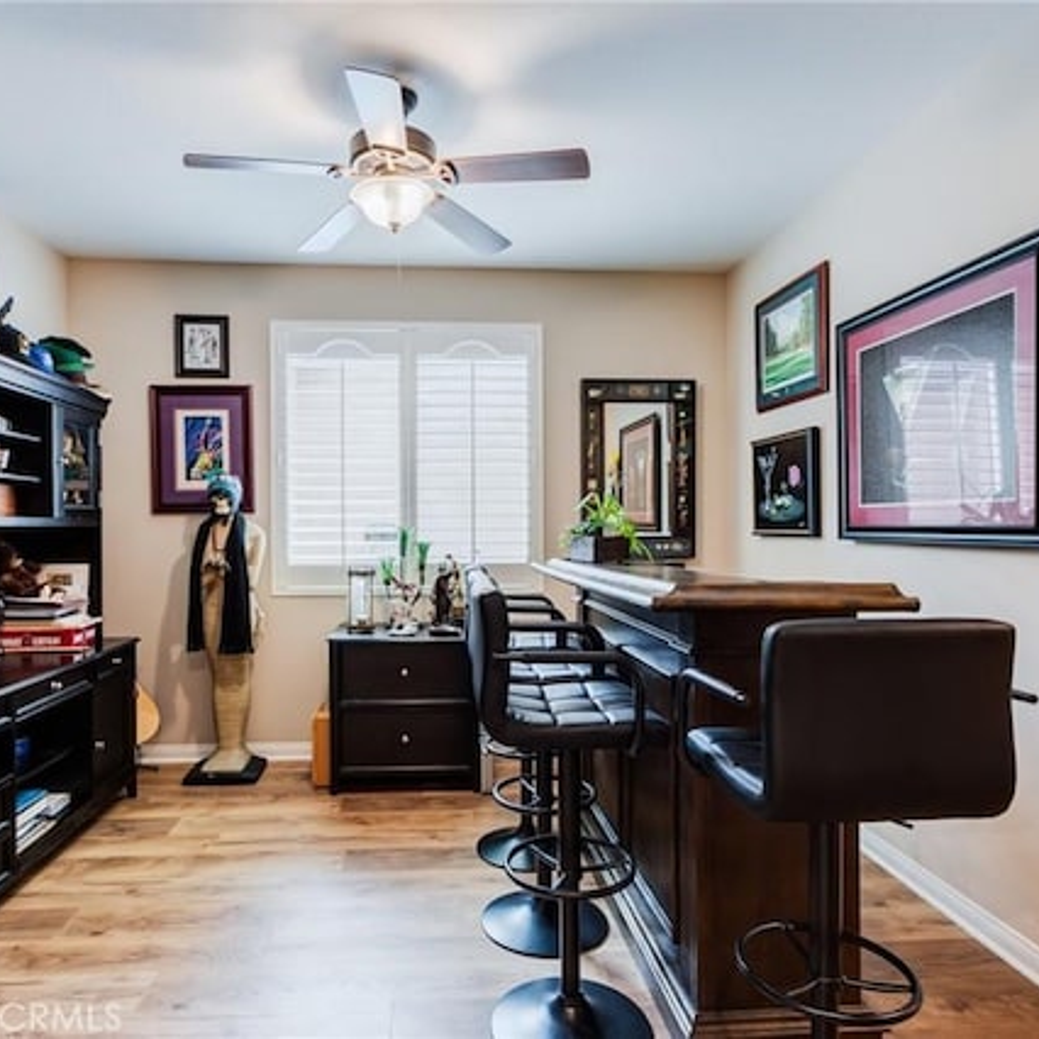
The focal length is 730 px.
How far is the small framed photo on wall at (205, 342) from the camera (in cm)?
388.1
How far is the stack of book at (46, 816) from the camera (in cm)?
269.0
